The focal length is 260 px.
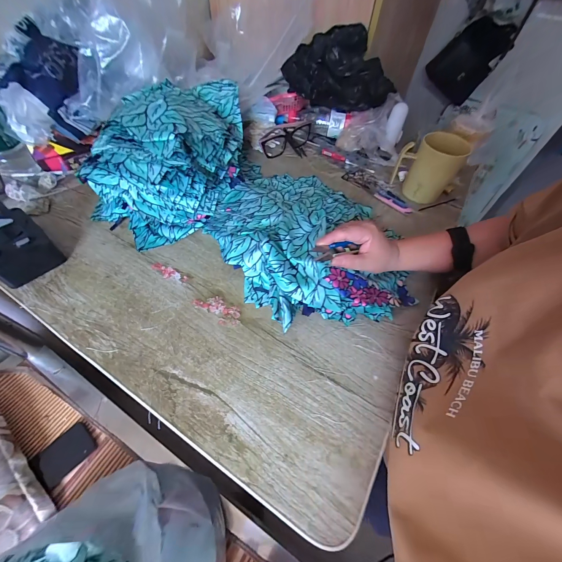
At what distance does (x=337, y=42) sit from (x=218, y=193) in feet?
1.49

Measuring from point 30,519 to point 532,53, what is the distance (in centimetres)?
213.0

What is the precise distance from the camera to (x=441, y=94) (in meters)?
1.13

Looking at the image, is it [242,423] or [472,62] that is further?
[472,62]

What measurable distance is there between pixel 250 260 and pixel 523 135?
1.51 m

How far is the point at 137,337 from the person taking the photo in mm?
347

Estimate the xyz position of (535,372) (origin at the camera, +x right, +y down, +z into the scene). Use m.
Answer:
(0.175, 0.063, 0.181)

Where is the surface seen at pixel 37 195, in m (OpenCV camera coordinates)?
(-0.435, -0.153, 0.469)

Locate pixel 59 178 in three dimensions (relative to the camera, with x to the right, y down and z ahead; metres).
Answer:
(-0.422, -0.194, 0.500)

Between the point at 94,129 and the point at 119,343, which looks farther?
the point at 94,129

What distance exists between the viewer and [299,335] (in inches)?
14.33

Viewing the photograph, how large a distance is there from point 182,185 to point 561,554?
0.49 meters

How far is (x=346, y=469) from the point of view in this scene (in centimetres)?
28.2

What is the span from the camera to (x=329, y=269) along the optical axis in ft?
1.19

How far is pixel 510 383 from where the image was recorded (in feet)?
0.65

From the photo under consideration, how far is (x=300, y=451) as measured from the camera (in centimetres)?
28.8

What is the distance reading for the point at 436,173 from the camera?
482 millimetres

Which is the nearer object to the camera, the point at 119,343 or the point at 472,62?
the point at 119,343

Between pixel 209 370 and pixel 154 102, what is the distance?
42.2cm

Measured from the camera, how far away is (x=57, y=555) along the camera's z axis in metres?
0.24

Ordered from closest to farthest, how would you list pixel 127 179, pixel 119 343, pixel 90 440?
pixel 119 343 → pixel 127 179 → pixel 90 440

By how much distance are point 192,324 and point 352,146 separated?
20.91 inches

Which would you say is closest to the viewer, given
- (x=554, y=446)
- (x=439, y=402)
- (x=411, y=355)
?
(x=554, y=446)
